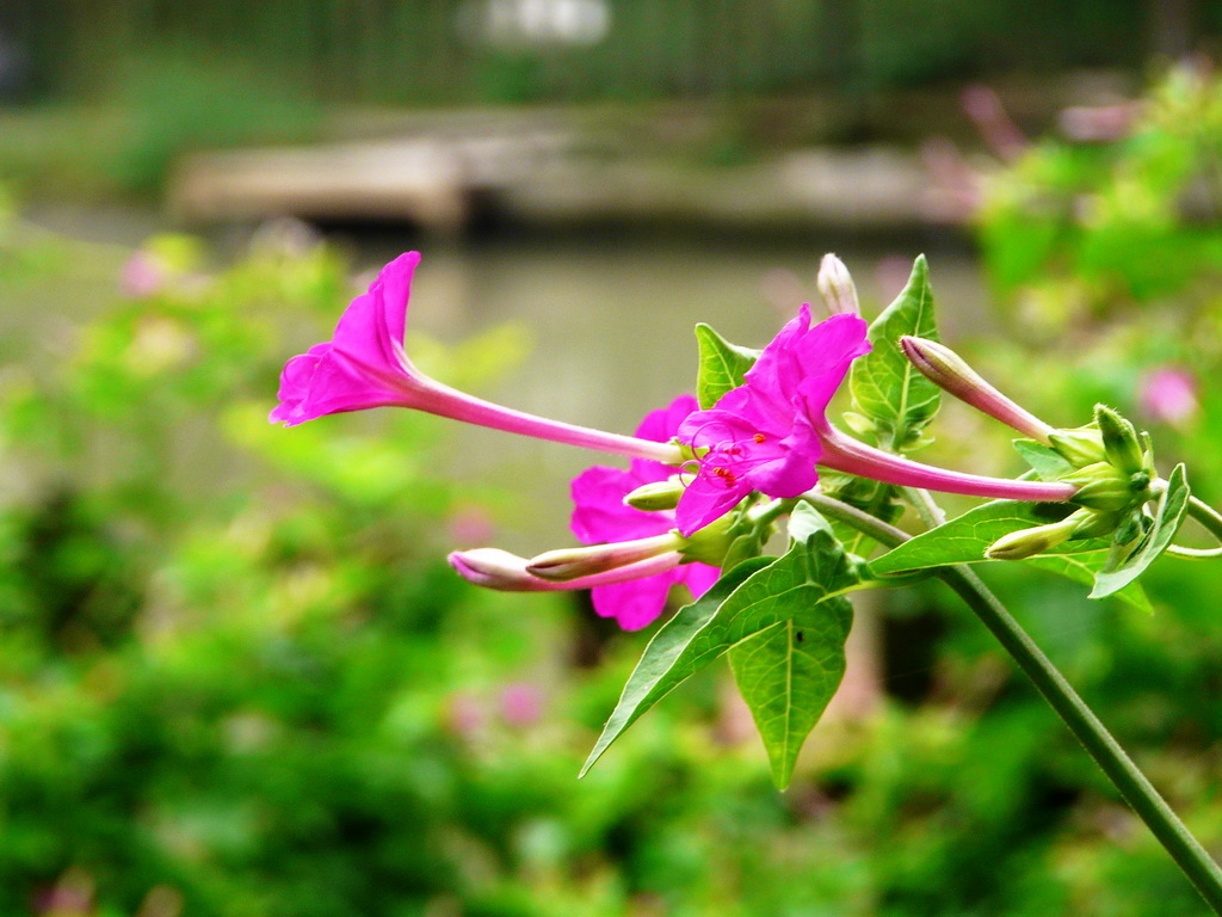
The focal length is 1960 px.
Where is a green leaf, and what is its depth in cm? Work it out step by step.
Location: (741, 622)
Edges: (581, 769), (844, 557)
Span in pixels = sqrt((844 - 581)^2 + (769 - 557)^2) = 338 px
True span: about 3.7 cm
Distance = focal length * true span / span in pixels = 1960 * 3.7 / 338 = 21.5 cm
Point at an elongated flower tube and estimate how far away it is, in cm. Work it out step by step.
Location: (401, 385)
Edges: (313, 348), (679, 461)
Span in pixels = sqrt((679 - 313)^2 + (461 - 348)^2) = 383 px
True span: about 4.7 cm
Distance = focal length * true span / span in pixels = 1960 * 4.7 / 383 = 24.1 cm
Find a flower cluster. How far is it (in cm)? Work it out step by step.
Location: (661, 448)
Edges: (270, 417), (1071, 491)
Span in pixels = sqrt((1071 - 270)^2 + (491 - 417)^2) = 804 px
True span: about 9.6 cm
Distance = focal length * true span / span in pixels = 1960 * 9.6 / 804 = 23.4 cm
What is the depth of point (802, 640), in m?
0.232
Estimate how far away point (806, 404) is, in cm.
21.5
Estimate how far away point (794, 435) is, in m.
0.209
